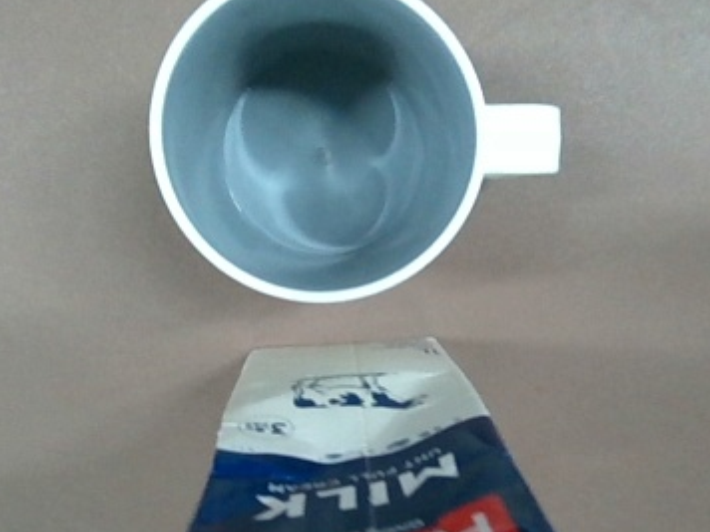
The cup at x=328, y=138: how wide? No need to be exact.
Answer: It's about 3 inches across.
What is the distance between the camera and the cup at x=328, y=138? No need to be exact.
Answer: It's 11 inches away.
